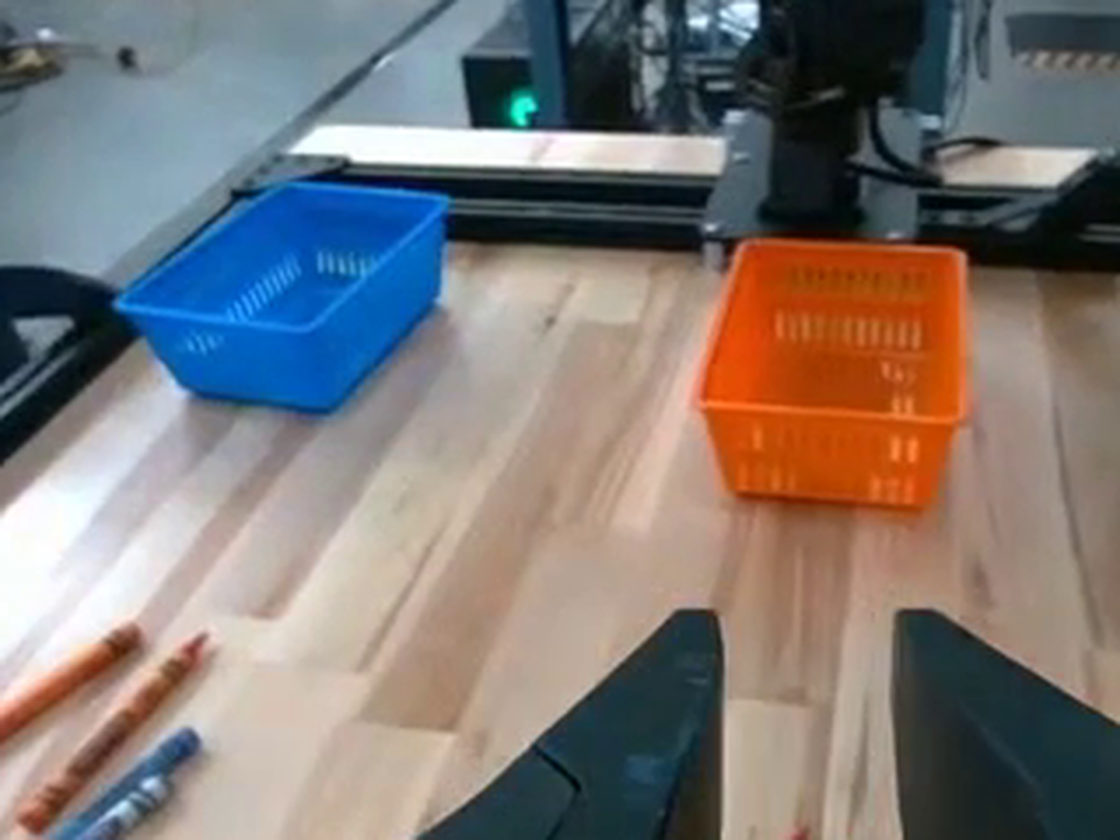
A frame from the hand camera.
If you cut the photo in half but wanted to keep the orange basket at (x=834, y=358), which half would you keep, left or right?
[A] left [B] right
[B] right
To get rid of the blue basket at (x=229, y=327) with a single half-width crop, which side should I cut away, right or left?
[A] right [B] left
[B] left
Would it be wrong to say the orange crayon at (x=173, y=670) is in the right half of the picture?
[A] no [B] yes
[B] yes
